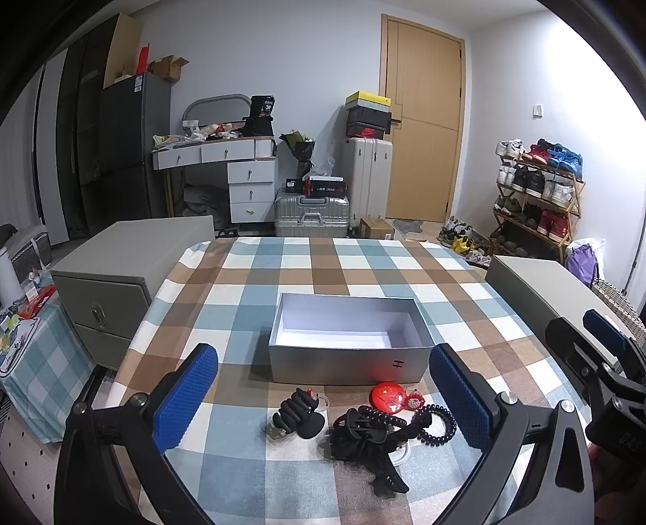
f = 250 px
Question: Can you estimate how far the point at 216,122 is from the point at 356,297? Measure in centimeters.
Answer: 208.3

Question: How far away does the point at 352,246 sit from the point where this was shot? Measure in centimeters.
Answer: 62.4

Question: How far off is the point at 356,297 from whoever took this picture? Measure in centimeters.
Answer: 32.6

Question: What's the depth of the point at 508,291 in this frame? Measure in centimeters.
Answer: 46.4

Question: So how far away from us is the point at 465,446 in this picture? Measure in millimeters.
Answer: 192

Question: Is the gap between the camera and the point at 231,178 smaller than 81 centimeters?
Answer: no

